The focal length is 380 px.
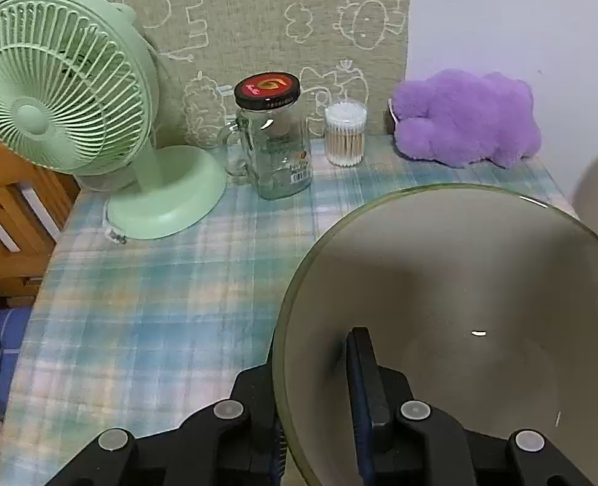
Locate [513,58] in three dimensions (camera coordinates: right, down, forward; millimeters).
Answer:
(316, -276, 448)

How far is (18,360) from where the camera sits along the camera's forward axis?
1.100ft

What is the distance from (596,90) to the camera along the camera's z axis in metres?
0.47

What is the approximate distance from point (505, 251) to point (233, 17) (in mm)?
436

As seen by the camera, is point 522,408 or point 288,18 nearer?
point 522,408

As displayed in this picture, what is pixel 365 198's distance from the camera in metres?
0.46

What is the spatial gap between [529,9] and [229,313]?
0.56 metres

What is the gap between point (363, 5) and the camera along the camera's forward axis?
1.330 feet

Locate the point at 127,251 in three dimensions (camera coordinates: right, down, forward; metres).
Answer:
(-0.211, 0.011, 0.432)

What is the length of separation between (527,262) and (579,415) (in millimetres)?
65

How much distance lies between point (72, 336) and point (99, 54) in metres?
0.29

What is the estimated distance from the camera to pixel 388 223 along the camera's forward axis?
0.413 feet

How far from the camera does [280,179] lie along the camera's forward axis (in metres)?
0.44

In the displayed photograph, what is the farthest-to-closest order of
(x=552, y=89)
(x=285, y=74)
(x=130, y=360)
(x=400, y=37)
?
(x=552, y=89)
(x=400, y=37)
(x=285, y=74)
(x=130, y=360)

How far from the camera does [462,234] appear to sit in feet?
0.43

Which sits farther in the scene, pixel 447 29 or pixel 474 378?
pixel 447 29

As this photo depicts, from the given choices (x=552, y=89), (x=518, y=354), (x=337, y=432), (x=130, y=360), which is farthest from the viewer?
(x=552, y=89)

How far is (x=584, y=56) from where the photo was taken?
1.398 ft

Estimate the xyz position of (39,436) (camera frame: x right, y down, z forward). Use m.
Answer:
(-0.265, 0.195, 0.279)

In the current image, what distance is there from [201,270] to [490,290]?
32.5 cm

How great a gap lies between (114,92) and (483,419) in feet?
1.07

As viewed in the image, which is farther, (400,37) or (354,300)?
(400,37)

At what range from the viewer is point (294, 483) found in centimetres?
25.7
